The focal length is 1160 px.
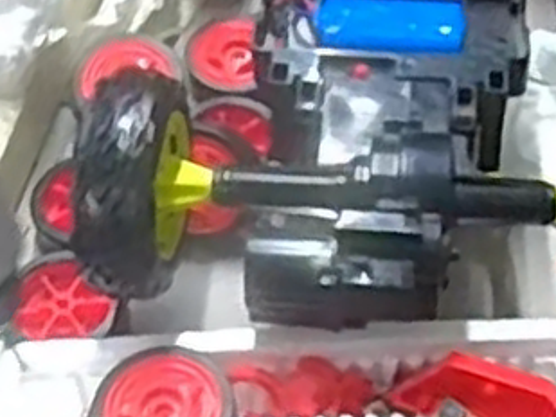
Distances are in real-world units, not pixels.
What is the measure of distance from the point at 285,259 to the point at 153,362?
75 millimetres

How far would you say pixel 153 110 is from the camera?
46.2cm

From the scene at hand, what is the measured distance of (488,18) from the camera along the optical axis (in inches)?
22.00

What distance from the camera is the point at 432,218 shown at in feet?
1.483

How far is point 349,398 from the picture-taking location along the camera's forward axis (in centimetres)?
49.3

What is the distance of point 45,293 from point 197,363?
10.0 cm

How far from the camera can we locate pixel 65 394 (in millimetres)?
508

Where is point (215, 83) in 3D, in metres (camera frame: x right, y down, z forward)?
(-0.034, -0.068, 0.625)

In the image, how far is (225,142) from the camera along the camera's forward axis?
1.811ft

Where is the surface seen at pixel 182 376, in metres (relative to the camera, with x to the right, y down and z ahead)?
(-0.039, 0.069, 0.485)

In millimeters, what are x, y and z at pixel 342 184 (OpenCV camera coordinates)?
(26, -10, 472)

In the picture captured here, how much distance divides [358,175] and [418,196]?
0.026 metres

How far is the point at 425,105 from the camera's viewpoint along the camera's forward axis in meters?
0.504

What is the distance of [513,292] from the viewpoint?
1.807 feet

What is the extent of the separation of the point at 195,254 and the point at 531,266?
0.545 ft

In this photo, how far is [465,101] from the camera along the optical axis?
50.4cm

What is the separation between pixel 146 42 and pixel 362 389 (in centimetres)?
23.3
